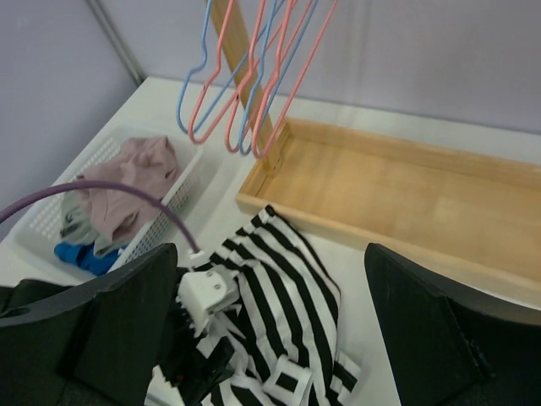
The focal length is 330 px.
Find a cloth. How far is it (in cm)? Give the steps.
Position in the image: (79, 255)
Endpoints: (83, 269), (87, 245)
Size in pixels = sqrt((87 - 83)**2 + (269 - 245)**2) = 24 px
Real size ~ 4.2 cm
Depth = focal length * real size / size in pixels = 330 * 4.2 / 24 = 57.8 cm
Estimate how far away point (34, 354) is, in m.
0.061
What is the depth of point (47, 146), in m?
0.839
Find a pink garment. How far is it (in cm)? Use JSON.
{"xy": [145, 165], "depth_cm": 61.3}
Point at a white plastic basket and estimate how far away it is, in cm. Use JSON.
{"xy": [35, 237], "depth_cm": 64.5}
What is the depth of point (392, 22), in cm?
60.3
